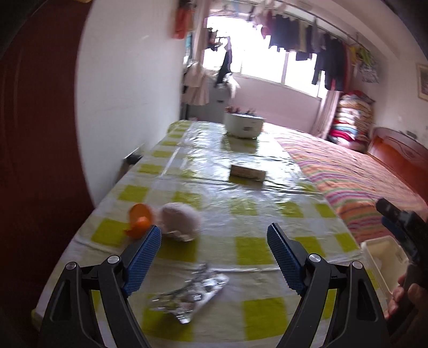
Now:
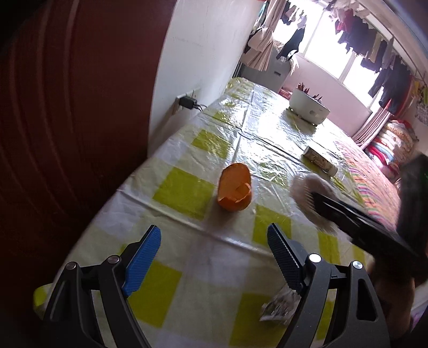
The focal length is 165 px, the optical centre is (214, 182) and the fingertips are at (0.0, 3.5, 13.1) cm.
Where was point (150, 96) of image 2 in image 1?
[80, 174]
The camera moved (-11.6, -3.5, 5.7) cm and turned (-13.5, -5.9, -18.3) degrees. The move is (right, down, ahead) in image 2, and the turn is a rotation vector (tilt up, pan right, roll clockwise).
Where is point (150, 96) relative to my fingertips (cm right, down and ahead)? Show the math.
Same point in image 1: (80, 174)
Lens distortion: too large to triangulate
Depth ≈ 18.7 cm
Right of the camera ≈ -8.6 cm
Down from the camera ≈ -11.4 cm
From the fingertips = (right, down, depth) − fingertips = (-8.6, -11.4, 18.7) − (0.0, 3.5, 13.1) = (-8.6, -14.9, 5.6) cm
Would closing now pinch that exact spot? no
